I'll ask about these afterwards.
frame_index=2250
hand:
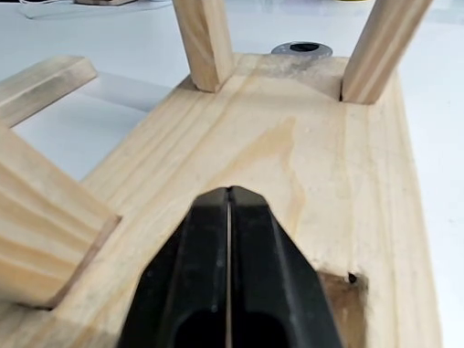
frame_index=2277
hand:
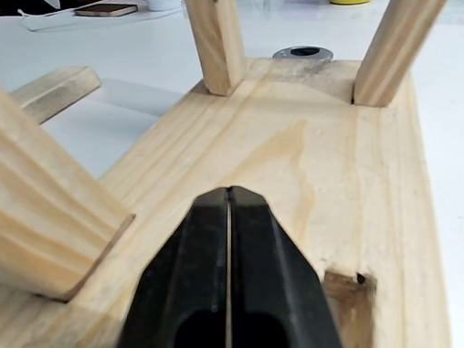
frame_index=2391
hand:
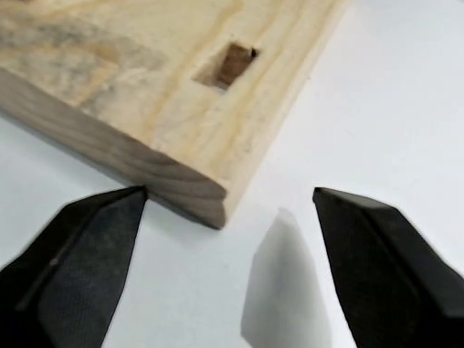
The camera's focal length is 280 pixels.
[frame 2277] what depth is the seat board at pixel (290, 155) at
13.6 cm
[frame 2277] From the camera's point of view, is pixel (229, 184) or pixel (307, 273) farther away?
Pixel (229, 184)
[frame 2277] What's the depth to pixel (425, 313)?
8.2 cm
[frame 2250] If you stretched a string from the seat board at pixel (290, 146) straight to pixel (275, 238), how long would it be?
7.6 cm
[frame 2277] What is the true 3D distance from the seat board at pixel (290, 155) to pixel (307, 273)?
8.1 cm
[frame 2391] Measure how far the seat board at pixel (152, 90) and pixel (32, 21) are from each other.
6.5 cm
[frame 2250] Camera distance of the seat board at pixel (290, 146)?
13.7 cm
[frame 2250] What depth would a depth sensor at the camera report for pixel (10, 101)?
19.9 cm
